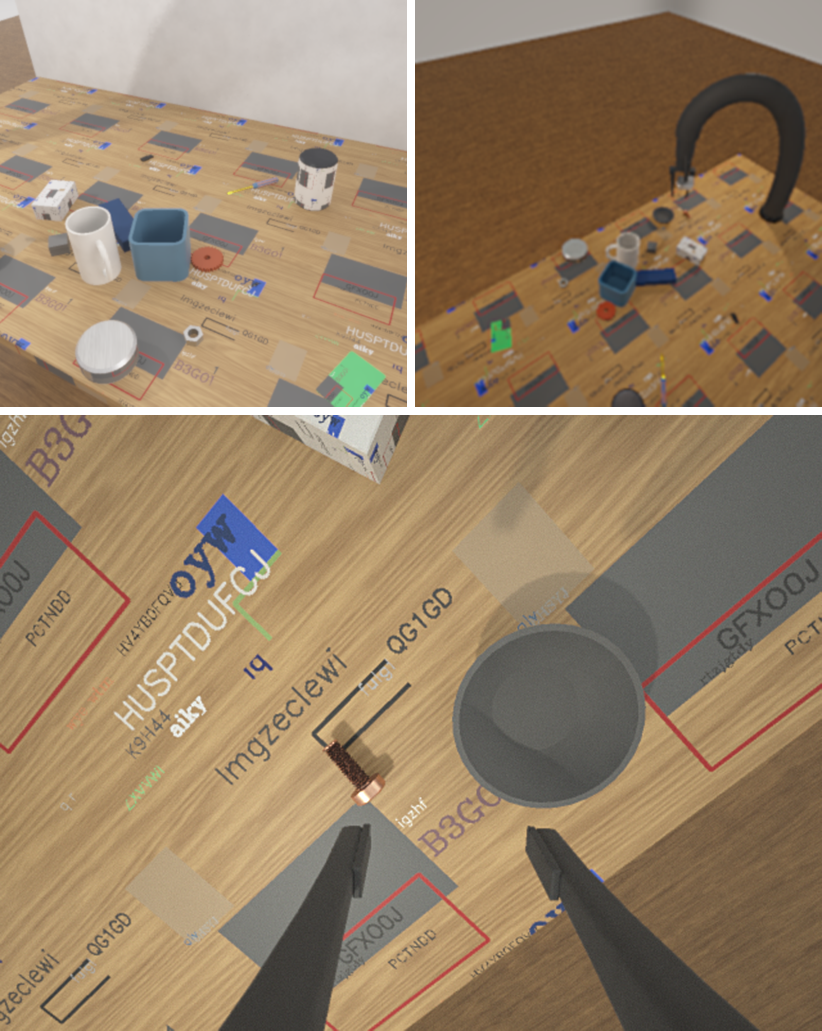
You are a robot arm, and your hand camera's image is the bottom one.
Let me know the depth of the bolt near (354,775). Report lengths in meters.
about 0.22 m
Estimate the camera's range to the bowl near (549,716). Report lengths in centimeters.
about 22 cm
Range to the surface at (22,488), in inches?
about 8 in
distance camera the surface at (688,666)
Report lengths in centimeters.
about 21 cm
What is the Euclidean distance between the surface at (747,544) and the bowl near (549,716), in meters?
about 0.12 m
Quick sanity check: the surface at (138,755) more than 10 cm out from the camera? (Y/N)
Y
